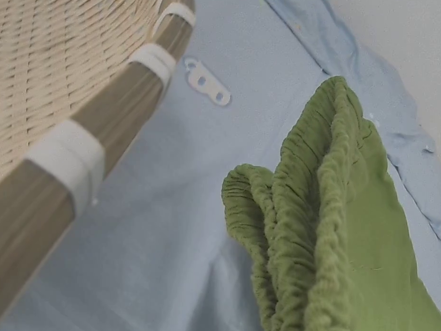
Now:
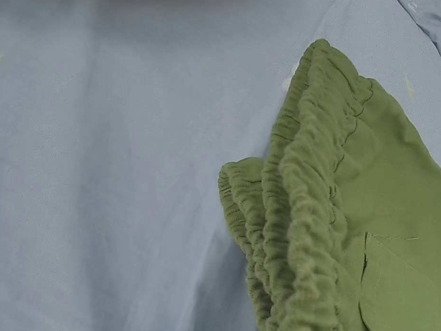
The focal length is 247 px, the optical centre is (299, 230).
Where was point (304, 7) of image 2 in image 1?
[181, 239]
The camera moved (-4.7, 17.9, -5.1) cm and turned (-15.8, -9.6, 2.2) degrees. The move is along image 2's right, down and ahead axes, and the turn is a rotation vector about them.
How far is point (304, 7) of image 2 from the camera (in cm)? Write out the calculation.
Same point in image 1: (181, 239)
Lens distortion: too large to triangulate
Depth by eye ≈ 18.2 cm
